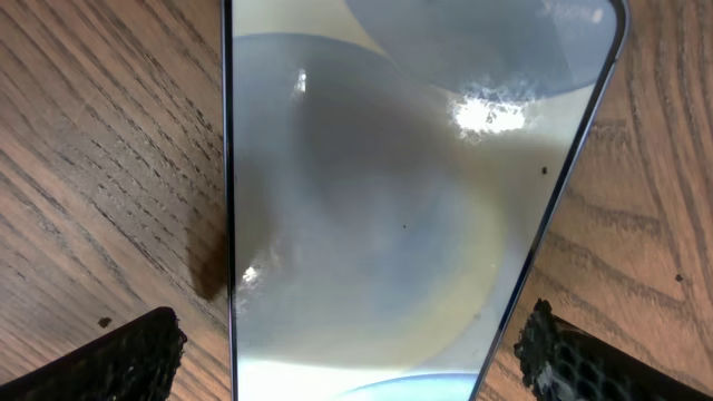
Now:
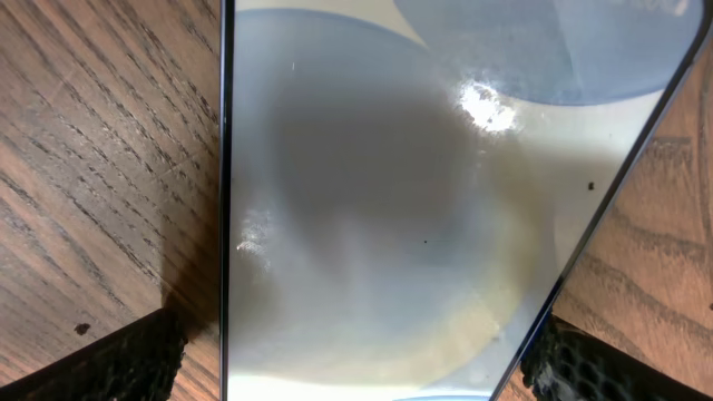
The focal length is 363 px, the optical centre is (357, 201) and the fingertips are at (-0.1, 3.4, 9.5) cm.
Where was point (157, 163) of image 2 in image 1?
[163, 168]
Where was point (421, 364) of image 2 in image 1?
[412, 344]
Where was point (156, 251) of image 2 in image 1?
[166, 247]
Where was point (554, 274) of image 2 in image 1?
[523, 253]
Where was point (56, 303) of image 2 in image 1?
[81, 299]
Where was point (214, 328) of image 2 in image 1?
[223, 320]
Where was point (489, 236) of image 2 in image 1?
[462, 220]
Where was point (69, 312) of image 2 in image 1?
[93, 307]
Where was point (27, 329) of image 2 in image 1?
[57, 324]
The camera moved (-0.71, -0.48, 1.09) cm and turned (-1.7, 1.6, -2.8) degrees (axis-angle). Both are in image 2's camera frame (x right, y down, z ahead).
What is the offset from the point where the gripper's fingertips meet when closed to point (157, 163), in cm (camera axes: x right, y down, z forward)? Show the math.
In image 1: (163, 168)
Lens distortion: small
With the camera's turn undone = (163, 168) rotated by (1.7, -1.6, 2.8) degrees = (151, 147)
Shift in y = 147 - 163 = -16 px
Pixels from centre = 147 - 201 = -54 px
Depth = (focal length · move down - pixels from centre · move ahead) / shift = (363 · (-0.48) - (-54) · 1.09) / (-16) = (-174.24 - (-58.86)) / (-16) = -115.38 / (-16) = 7.2 cm
Right of the camera = (x - centre x) · depth / focal length = (157 - 357) · 7.2 / 363 = -4.0 cm
Down from the camera = (y - centre y) · depth / focal length = (163 - 201) · 7.2 / 363 = -0.8 cm
Offset = (right, down, depth) - fingertips = (-4.0, -0.8, 7.2) - (-0.1, 3.4, 9.5) = (-3.9, -4.2, -2.3) cm
If I closed now, would that point be between the fingertips? no
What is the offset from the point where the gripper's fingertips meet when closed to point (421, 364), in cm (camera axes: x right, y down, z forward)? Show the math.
In image 1: (412, 344)
Lens distortion: small
With the camera's turn undone = (412, 344) rotated by (1.7, -1.6, 2.8) degrees = (394, 333)
Shift in y = 333 - 364 = -31 px
Pixels from centre = 333 - 201 = 132 px
Depth = (focal length · move down - pixels from centre · move ahead) / shift = (363 · (-0.48) - 132 · 1.09) / (-31) = (-174.24 - 143.88) / (-31) = -318.12 / (-31) = 10.3 cm
Right of the camera = (x - centre x) · depth / focal length = (421 - 357) · 10.3 / 363 = 1.8 cm
Down from the camera = (y - centre y) · depth / focal length = (364 - 201) · 10.3 / 363 = 4.6 cm
Offset = (right, down, depth) - fingertips = (1.8, 4.6, 10.3) - (-0.1, 3.4, 9.5) = (1.9, 1.2, 0.8) cm
If I closed now, would that point be between the fingertips? maybe
